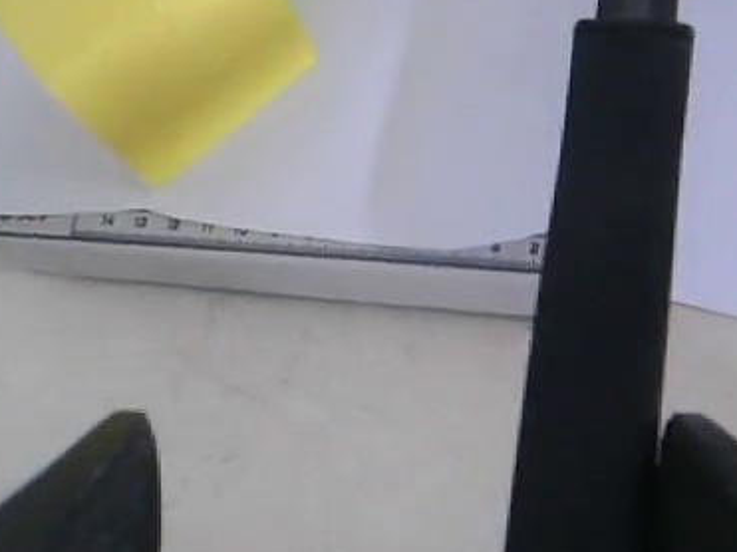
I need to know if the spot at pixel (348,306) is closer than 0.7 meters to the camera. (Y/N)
Y.
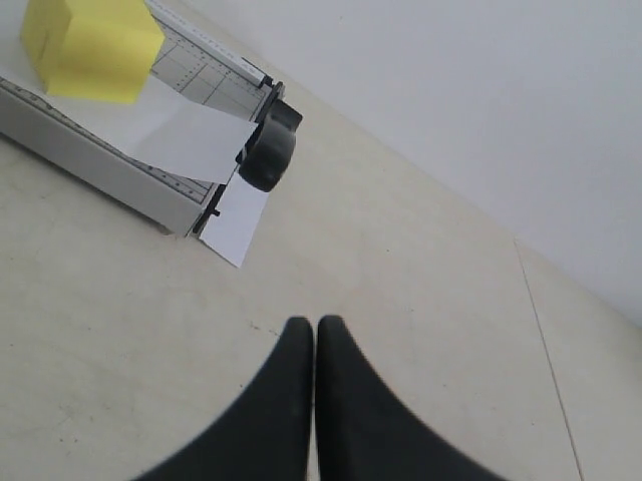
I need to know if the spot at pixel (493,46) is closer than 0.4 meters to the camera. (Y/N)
N.
